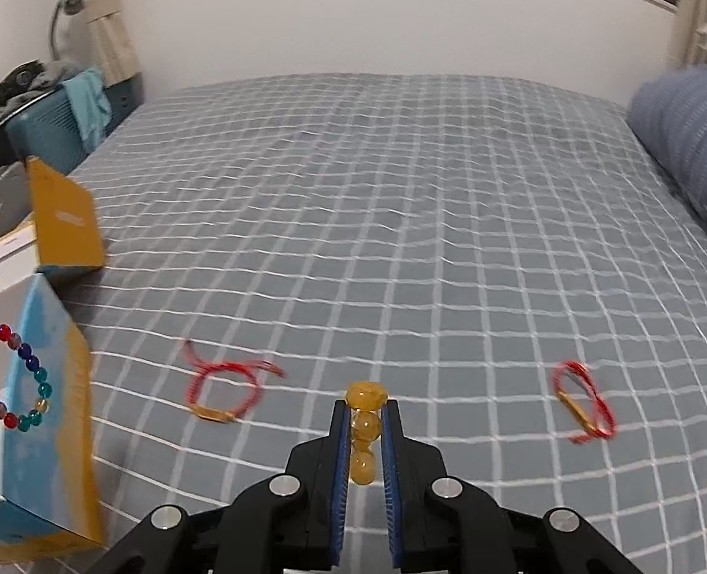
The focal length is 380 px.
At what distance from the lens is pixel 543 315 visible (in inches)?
14.20

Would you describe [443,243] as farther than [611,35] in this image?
No

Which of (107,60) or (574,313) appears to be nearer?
(574,313)

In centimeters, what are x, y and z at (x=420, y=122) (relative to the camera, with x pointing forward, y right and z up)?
(75.3, 14.0, 35.6)

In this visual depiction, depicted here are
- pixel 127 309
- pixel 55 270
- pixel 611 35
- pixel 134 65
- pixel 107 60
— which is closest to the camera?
pixel 55 270

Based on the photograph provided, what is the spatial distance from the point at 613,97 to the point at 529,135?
0.452 meters

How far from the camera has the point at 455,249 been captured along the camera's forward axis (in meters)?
0.452

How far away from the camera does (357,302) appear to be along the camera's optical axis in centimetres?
39.0

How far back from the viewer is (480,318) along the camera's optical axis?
36.1cm

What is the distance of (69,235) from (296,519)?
46.1cm

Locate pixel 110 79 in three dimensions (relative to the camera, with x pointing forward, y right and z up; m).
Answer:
(0.876, -0.763, 0.668)

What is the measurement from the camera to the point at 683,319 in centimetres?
33.2

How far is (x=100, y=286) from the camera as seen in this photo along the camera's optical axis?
44.5 centimetres

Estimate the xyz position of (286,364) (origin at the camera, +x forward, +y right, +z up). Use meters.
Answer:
(0.331, -0.060, -0.069)

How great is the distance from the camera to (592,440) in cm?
24.4

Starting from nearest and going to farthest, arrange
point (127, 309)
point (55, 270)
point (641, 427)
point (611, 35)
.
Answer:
point (641, 427) → point (55, 270) → point (127, 309) → point (611, 35)

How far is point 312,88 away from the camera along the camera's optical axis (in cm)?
89.4

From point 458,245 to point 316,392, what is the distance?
0.263 meters

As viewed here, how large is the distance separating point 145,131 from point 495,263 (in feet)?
3.204

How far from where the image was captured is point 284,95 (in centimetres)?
88.1

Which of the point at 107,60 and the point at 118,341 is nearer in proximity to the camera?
the point at 118,341

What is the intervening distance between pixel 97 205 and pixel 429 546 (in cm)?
83.4

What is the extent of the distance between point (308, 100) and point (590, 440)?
0.895 meters
